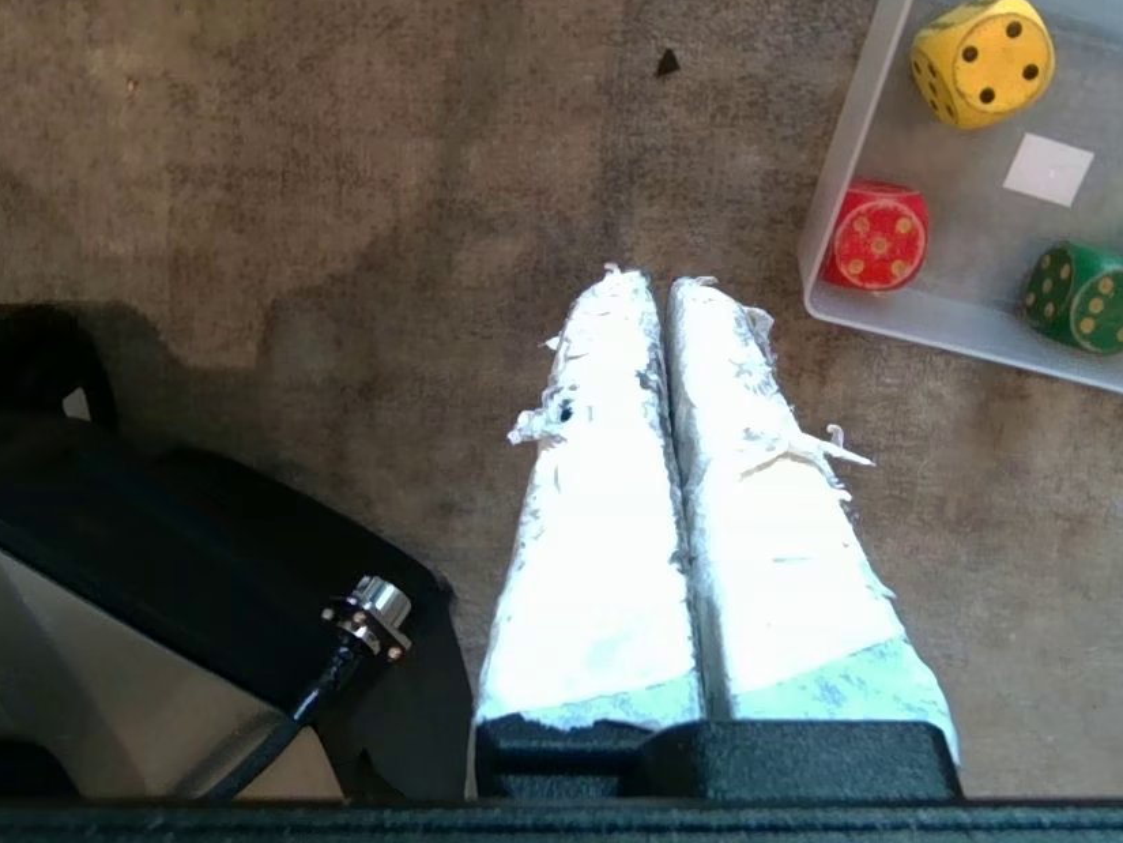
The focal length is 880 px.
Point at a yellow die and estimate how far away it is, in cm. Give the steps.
Position in the image: (983, 60)
Endpoints: (957, 7), (1010, 115)
Apparent size = sqrt((1010 - 957)**2 + (115 - 7)**2) = 120 px
True size ~ 5.6 cm
Depth = focal length * true size / apparent size = 880 * 5.6 / 120 = 41.1 cm
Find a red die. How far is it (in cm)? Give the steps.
Position in the image: (878, 237)
Endpoints: (864, 291), (895, 185)
Apparent size = sqrt((895 - 864)**2 + (291 - 185)**2) = 110 px
True size ~ 5.4 cm
Depth = focal length * true size / apparent size = 880 * 5.4 / 110 = 43.2 cm
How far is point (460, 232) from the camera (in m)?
0.49
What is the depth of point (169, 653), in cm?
31.2
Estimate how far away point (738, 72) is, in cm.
46.1
